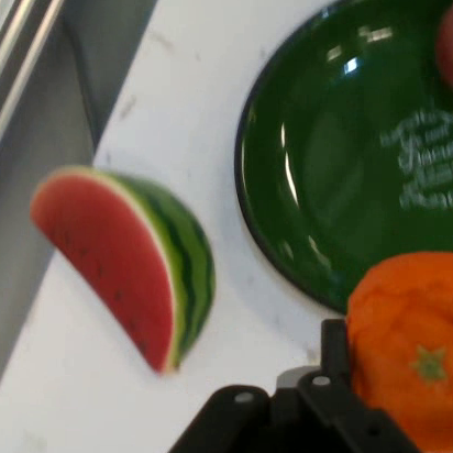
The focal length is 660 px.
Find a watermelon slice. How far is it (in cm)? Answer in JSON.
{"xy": [125, 262], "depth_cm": 38.3}
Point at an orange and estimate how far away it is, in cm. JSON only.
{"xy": [442, 351], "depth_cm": 15.7}
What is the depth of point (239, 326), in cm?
39.9
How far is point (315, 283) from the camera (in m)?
0.368
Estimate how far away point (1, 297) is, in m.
0.637
